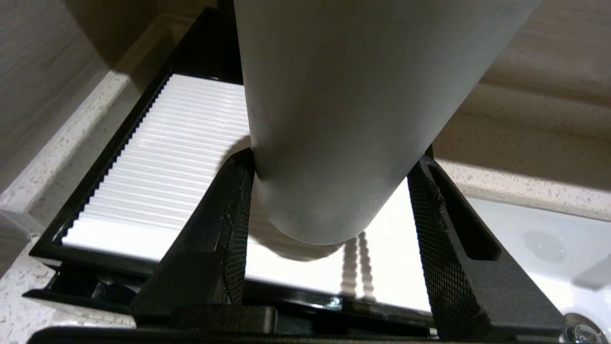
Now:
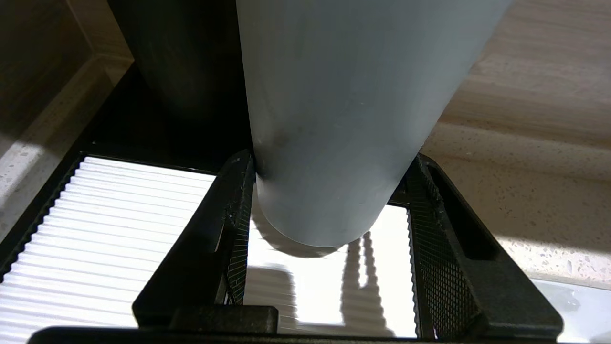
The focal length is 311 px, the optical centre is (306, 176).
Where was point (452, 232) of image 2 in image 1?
on the gripper
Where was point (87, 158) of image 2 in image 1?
[172, 76]
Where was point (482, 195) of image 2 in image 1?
[478, 139]
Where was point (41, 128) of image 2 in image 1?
[127, 63]
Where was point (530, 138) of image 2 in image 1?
[518, 92]
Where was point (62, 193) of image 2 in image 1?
[159, 94]
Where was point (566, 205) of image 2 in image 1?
[549, 151]
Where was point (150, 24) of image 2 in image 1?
out of view
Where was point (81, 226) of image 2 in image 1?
[176, 114]
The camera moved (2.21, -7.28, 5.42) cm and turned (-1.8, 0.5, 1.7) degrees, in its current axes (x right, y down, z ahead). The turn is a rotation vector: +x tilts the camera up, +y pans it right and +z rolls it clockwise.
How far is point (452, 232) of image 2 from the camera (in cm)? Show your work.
Match in image 1: it moves with the camera, so can't triangulate
Depth ≈ 9.4 cm
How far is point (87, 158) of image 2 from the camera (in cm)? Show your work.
Match in image 1: (172, 76)
Lens distortion: small
Corrected for the turn = (172, 76) rotated by (1.8, -0.5, -1.7) degrees = (164, 69)
Disparity in y = 69 - 158 = -89 px
Pixels from centre = 69 - 176 = -107 px
Depth = (focal length × move down - pixels from centre × move ahead) / disparity = (311 × (-7.28) - (-107) × 5.42) / (-89) = (-2264.08 - (-579.94)) / (-89) = -1684.14 / (-89) = 18.9 cm
